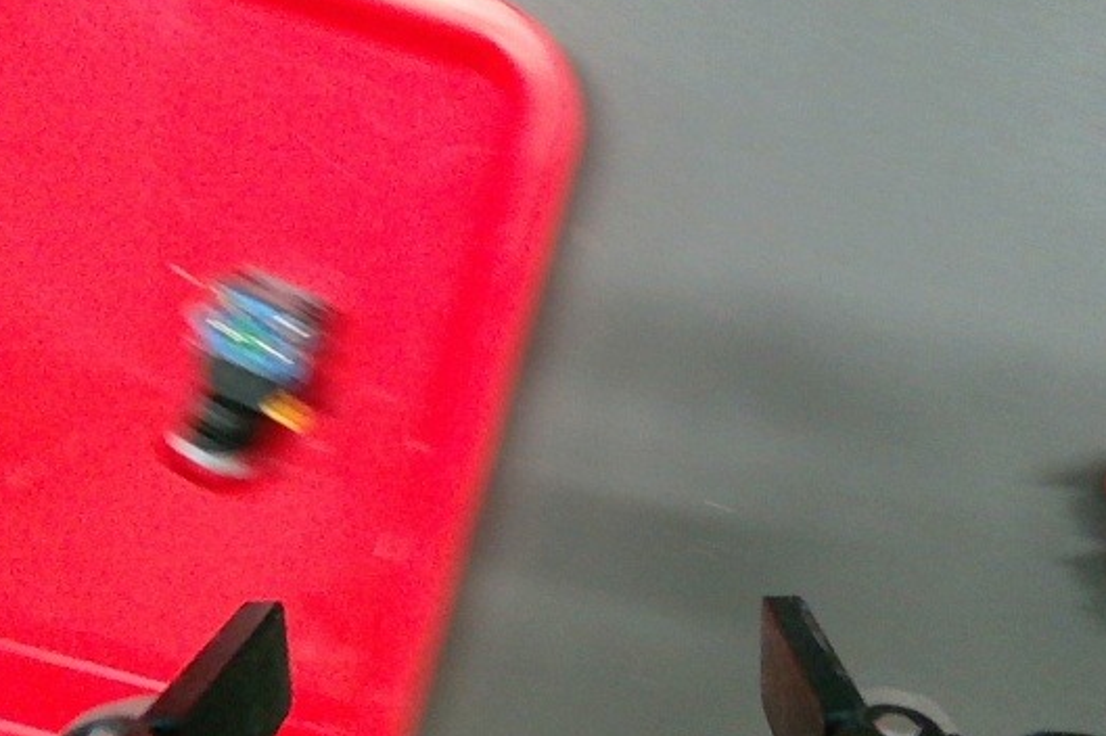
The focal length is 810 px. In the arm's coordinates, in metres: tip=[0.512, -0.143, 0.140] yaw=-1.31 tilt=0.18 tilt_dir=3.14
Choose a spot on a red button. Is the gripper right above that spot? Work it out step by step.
Red button: pixel (249, 369)
Where the gripper would land: (569, 413)
Error right in the picture ≈ -0.111 m
Error up in the picture ≈ 0.023 m
Picture right, in the arm's axes = (cos(yaw), sin(yaw)) = (cos(-1.31), sin(-1.31)) = (0.258, -0.966)
Picture up, in the arm's axes = (-sin(yaw), cos(yaw)) = (0.966, 0.258)
Move = error right · picture right + error up · picture up = -0.111 · (0.258, -0.966) + 0.023 · (0.966, 0.258) = (-0.006, 0.113) m
Target = tip + move = (0.512, -0.143) + (-0.006, 0.113) = (0.506, -0.030) m
Length of the move = √((-0.006)² + 0.113²) = 0.113 m
Lined up (within 0.02 m)? 0.113 ≥ 0.02, so no
